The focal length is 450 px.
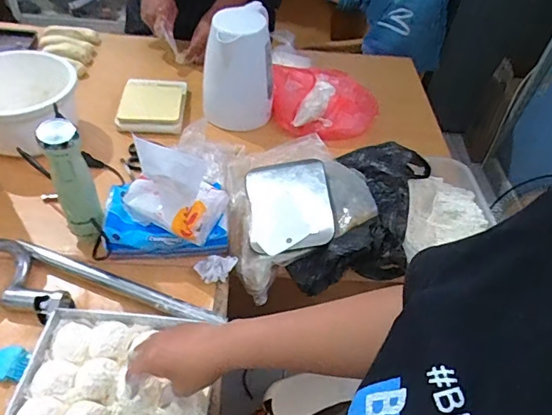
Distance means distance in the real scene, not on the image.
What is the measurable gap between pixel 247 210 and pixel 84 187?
24.4 centimetres

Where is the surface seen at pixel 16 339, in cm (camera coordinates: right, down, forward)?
(-34.5, 17.6, 61.2)

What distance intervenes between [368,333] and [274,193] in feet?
1.231

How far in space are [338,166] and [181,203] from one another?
297 millimetres

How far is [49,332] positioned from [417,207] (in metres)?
0.620

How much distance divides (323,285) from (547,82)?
5.409 feet

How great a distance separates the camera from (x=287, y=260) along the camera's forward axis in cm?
68.1

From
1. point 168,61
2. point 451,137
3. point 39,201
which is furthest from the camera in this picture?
point 451,137

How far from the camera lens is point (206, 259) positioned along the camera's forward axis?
27.16 inches

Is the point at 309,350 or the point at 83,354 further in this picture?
the point at 83,354

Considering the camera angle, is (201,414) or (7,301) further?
(7,301)

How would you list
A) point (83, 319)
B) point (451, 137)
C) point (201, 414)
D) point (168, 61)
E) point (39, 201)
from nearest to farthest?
point (201, 414)
point (83, 319)
point (39, 201)
point (168, 61)
point (451, 137)

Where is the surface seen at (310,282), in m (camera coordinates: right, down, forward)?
(0.053, 0.115, 0.696)

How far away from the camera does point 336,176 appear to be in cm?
77.9

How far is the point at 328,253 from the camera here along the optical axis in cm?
66.6

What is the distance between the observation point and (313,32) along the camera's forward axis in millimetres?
1719

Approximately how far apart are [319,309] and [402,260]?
0.888 feet

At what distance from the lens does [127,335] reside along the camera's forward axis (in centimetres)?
60.6

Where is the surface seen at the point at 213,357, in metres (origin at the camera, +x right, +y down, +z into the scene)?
(-0.065, 0.155, 0.471)

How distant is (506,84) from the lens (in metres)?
2.040

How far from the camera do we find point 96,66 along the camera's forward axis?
1027 mm

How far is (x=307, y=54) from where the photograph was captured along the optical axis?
1.135m

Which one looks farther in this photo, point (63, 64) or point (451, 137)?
point (451, 137)
